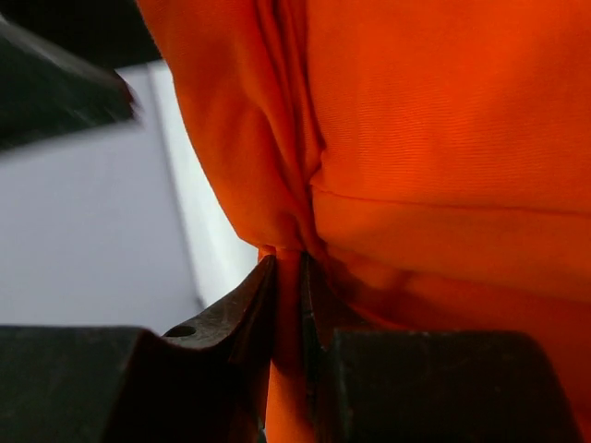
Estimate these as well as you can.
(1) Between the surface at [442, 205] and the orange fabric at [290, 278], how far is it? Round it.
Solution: roughly 7 centimetres
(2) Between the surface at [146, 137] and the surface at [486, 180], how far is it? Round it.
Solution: roughly 55 centimetres
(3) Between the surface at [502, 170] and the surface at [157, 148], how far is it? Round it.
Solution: roughly 55 centimetres
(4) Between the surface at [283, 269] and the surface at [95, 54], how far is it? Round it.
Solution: roughly 12 centimetres
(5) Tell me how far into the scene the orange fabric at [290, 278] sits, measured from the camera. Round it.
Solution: roughly 13 centimetres
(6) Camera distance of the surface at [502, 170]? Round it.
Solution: roughly 6 centimetres
